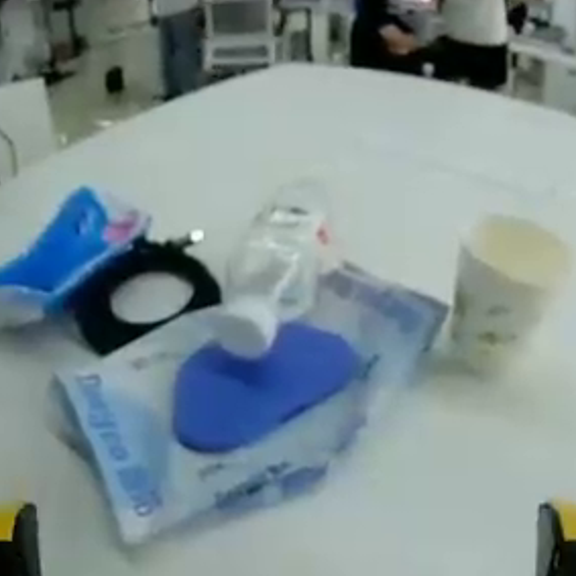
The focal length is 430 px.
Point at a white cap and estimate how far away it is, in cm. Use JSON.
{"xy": [245, 324], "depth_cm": 22.2}
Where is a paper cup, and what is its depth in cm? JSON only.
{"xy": [515, 263], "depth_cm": 19.9}
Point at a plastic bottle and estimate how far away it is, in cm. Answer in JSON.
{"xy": [277, 267], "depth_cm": 25.1}
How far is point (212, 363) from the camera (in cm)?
24.5
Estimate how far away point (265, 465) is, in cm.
20.3
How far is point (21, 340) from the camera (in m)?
0.28
